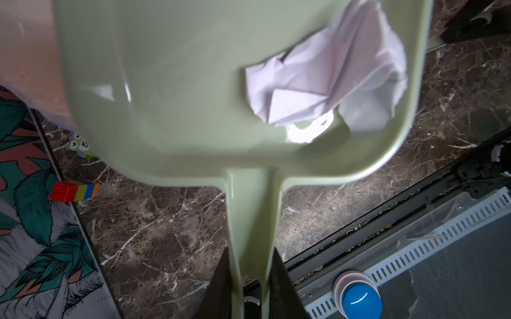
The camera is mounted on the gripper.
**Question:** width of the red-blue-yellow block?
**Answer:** About 40 millimeters

